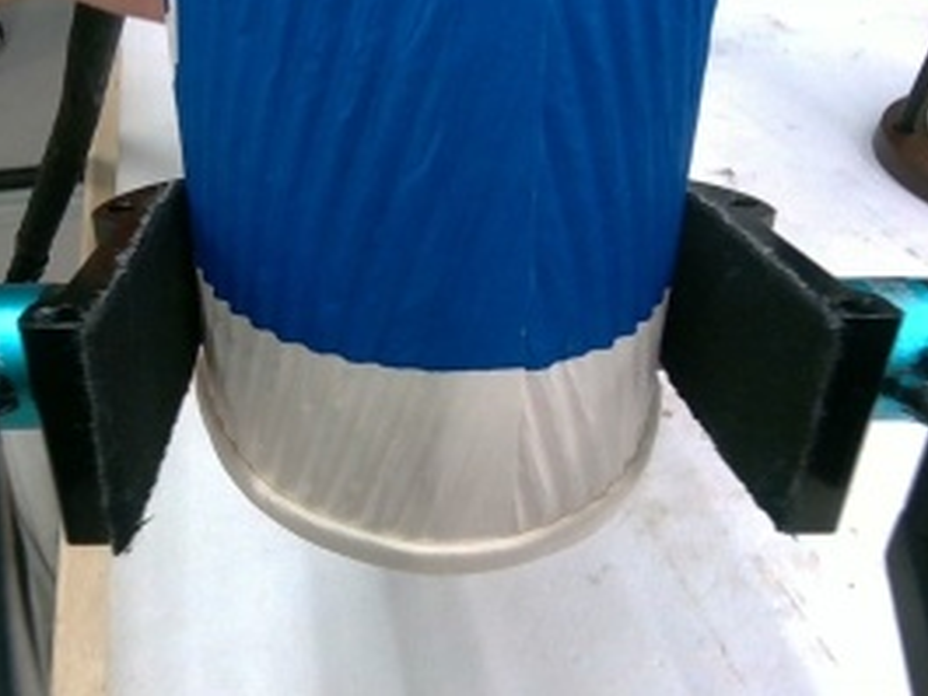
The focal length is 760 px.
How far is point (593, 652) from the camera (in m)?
0.18
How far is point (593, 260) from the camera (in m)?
0.08
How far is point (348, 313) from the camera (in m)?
0.08
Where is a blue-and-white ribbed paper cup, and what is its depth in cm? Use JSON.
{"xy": [442, 12], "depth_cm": 6.8}
